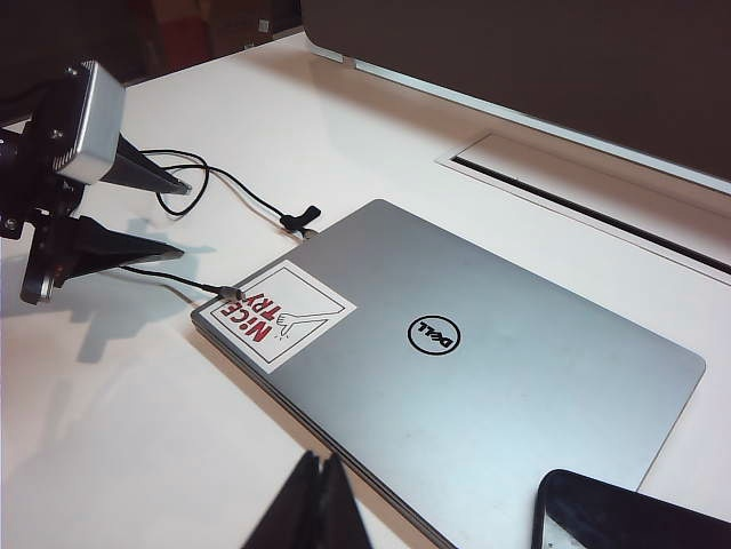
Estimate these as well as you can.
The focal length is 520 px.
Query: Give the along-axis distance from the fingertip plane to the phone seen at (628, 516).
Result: Still 4.5 in.
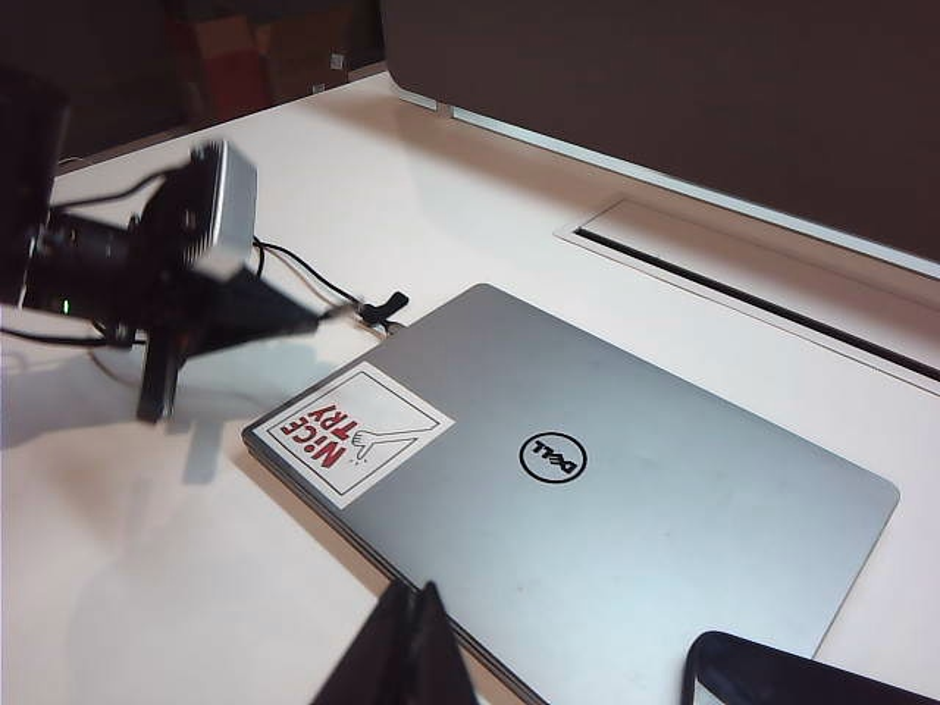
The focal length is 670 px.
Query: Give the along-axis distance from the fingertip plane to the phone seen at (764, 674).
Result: Still 4.5 in.
